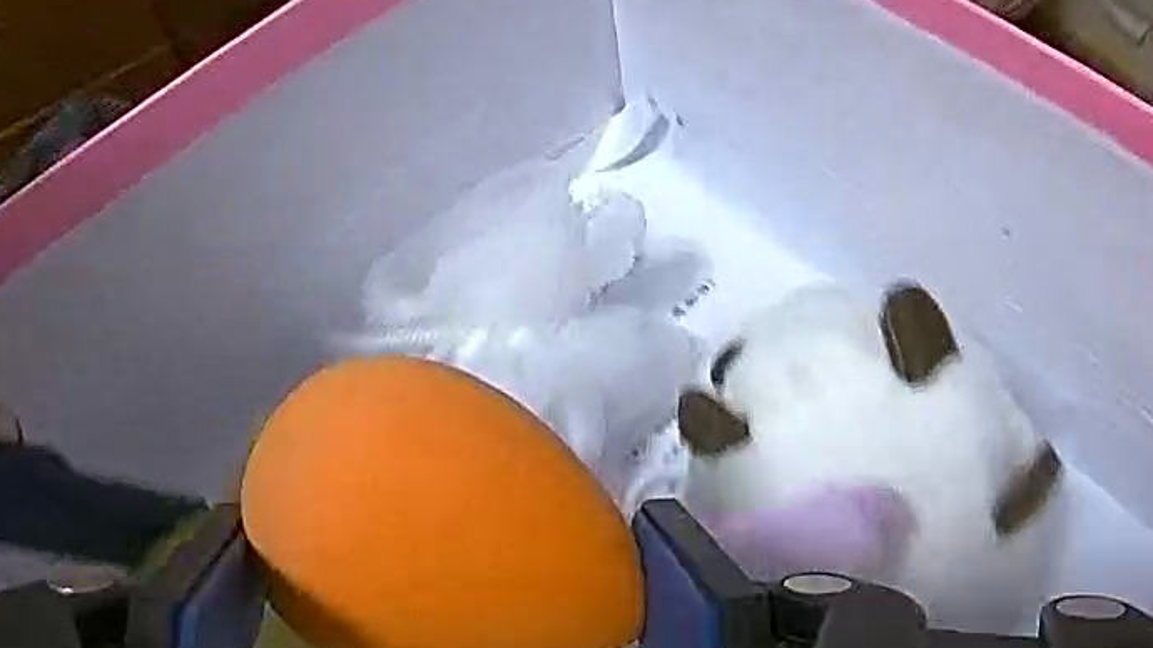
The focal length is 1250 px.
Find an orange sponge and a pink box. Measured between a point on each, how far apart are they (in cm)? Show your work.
Orange sponge: pixel (428, 531), depth ≈ 13.9 cm
Pink box: pixel (856, 126), depth ≈ 25.7 cm
Difference across the image ≈ 10.8 cm
Depth difference = 25.7 - 13.9 = 11.8 cm
Total distance = √(difference across the image² + depth difference²) = √(10.8² + 11.8²) = 16.0 cm
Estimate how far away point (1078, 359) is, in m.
0.234
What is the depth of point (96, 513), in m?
0.203
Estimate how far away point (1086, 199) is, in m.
0.208
